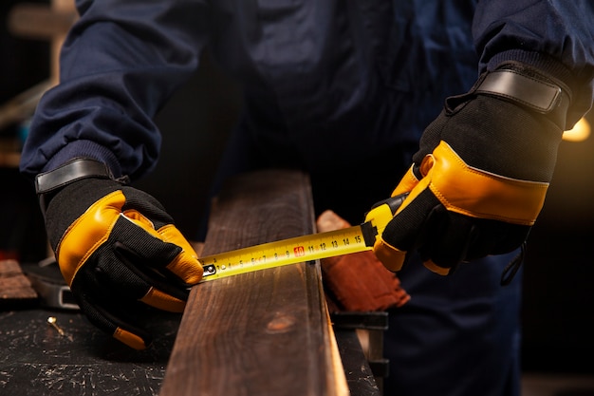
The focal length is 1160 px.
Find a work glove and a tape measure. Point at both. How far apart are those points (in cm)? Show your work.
Work glove: at (478, 171), depth ~ 92.7 cm
Tape measure: at (303, 245), depth ~ 96.8 cm
Offset in the image plane ~ 15.3 cm
Depth offset = 96.8 - 92.7 = 4.1 cm
Distance = sqrt(offset in the image plane**2 + depth offset**2) = sqrt(15.3**2 + 4.1**2) = 15.8 cm
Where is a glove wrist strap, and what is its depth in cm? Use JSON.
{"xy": [528, 92], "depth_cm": 93.7}
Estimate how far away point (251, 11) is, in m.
1.182
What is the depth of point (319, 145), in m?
1.238
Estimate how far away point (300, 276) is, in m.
0.920
